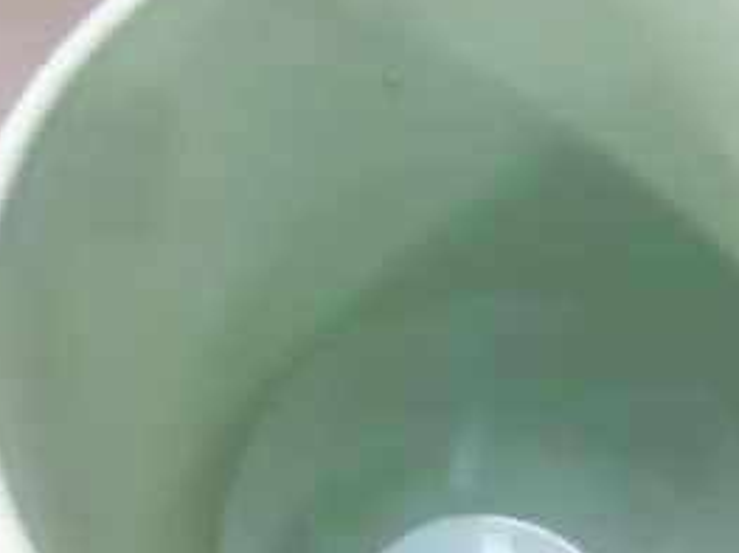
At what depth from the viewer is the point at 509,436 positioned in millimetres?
168

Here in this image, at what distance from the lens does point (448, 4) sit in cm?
11.4

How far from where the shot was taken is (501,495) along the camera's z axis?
174mm

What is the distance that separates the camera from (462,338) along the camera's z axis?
0.513 feet

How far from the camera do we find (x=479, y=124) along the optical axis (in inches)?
5.03
